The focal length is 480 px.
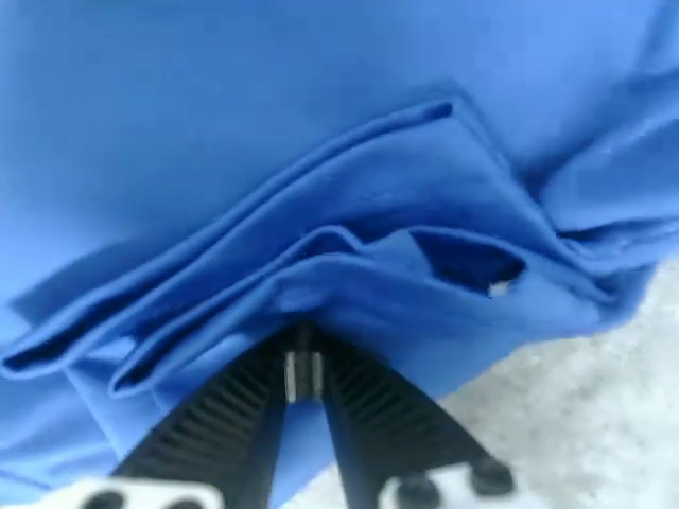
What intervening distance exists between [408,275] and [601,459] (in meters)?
0.127

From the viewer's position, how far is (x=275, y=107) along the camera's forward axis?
102mm

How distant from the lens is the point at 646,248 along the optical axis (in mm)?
110

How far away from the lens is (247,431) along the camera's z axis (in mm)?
92

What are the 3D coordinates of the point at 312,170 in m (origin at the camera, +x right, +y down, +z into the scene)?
(-0.006, -0.018, 0.103)

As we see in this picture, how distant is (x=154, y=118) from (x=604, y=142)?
9.7 cm

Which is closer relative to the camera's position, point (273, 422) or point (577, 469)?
point (273, 422)

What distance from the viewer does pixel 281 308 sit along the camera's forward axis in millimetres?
120

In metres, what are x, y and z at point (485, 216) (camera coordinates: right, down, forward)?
(0.034, -0.009, 0.110)

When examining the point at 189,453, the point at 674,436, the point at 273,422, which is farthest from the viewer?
the point at 674,436

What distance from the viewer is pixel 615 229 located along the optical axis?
111mm

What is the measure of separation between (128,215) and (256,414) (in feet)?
0.170

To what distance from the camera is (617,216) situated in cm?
10.7

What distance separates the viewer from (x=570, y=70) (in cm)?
10.3

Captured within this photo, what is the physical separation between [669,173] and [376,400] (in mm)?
81

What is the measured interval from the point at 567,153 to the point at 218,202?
7.9cm

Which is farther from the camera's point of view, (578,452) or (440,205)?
(578,452)

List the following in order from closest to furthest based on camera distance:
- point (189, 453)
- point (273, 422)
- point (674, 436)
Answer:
point (189, 453) → point (273, 422) → point (674, 436)

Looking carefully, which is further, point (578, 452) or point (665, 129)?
point (578, 452)

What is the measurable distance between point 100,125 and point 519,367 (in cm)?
13.4

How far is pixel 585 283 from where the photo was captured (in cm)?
11.4

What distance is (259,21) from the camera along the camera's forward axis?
94 mm

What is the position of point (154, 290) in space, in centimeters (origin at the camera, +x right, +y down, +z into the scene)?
(-4.4, 0.8, 11.4)
